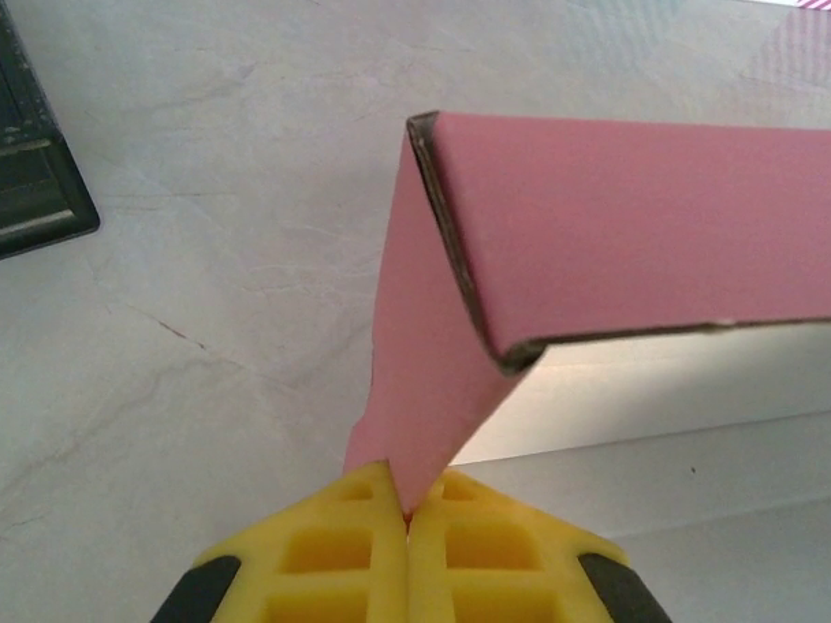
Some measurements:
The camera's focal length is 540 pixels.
direction to move the black-and-grey checkered board @ (15,145) to reach the thin pink card paper box @ (632,227), left or right: right
the black-and-grey checkered board @ (15,145) is the destination; in depth from the camera, the thin pink card paper box @ (632,227) goes farther
